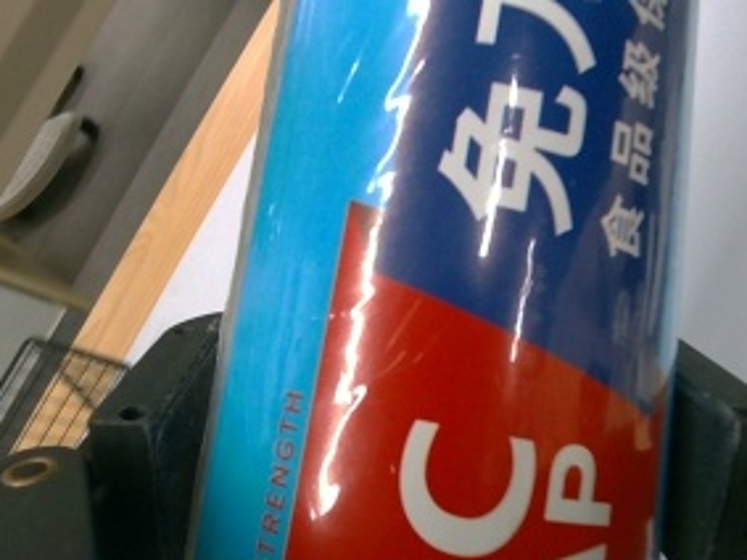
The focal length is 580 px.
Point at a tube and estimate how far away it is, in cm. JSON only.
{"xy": [452, 265], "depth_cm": 5.9}
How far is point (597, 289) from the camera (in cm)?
6.2
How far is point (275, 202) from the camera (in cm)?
6.7
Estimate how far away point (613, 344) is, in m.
0.06
